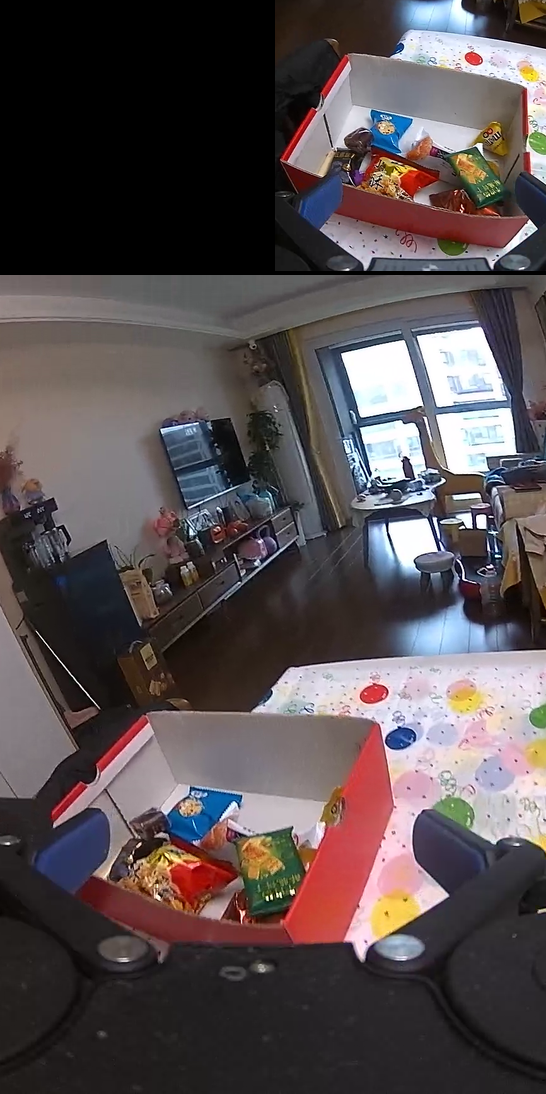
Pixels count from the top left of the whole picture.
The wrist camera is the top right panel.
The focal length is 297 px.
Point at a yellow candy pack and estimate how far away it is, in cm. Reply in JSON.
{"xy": [493, 139], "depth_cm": 43.8}
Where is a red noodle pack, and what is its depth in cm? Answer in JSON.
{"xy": [399, 176], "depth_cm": 35.1}
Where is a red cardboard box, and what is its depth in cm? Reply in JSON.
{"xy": [432, 219], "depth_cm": 30.6}
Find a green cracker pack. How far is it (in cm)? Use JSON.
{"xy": [477, 176], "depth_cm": 34.9}
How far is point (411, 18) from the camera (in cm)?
224.2
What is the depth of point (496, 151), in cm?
43.8
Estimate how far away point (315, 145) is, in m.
0.373
